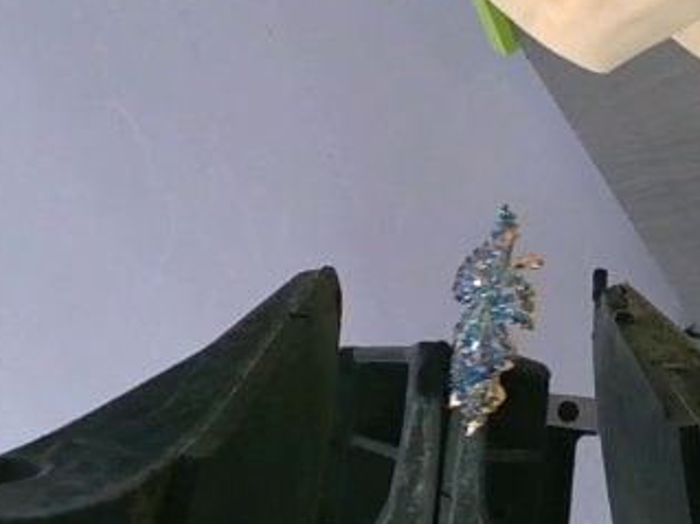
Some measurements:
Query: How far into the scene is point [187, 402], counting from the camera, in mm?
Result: Approximately 94 millimetres.
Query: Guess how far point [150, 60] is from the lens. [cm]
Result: The depth is 80.3 centimetres.
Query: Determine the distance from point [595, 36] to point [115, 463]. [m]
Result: About 0.367 metres, straight-line.
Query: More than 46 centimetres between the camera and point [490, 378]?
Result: No.
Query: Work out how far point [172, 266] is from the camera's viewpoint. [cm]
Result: It's 80.3 centimetres away.
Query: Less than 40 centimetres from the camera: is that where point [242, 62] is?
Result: No.
